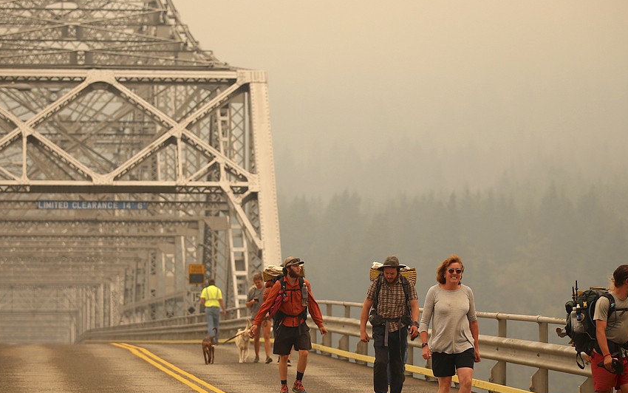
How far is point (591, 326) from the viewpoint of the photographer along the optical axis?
1137cm

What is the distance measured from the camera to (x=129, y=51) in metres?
56.8

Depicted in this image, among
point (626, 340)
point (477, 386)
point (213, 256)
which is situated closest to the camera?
point (626, 340)

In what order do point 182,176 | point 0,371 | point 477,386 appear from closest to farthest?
point 477,386, point 0,371, point 182,176

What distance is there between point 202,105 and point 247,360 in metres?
30.3

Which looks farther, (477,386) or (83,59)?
(83,59)

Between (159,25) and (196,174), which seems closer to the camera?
(196,174)

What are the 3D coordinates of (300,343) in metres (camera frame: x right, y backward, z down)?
(-0.18, -16.66, 1.93)

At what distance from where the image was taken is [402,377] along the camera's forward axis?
49.5 ft

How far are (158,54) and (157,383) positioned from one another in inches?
1637

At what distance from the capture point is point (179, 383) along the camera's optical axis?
1907cm

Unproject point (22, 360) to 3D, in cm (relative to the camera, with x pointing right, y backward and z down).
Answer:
(-561, -2447, 317)

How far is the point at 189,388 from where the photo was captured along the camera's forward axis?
708 inches

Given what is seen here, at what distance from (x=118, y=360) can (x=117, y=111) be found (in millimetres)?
41076

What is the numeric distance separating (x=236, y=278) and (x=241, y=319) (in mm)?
16435

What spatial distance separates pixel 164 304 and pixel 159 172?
25.0ft

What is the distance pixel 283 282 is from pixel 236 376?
14.7 feet

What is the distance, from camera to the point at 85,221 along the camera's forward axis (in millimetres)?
70172

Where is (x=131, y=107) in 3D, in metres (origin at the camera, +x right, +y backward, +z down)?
(-8.97, -62.43, -4.37)

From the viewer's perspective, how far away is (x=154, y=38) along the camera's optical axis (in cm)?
5576

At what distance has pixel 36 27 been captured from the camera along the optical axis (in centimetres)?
6446

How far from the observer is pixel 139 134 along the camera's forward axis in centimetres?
6496

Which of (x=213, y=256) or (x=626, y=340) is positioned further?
(x=213, y=256)
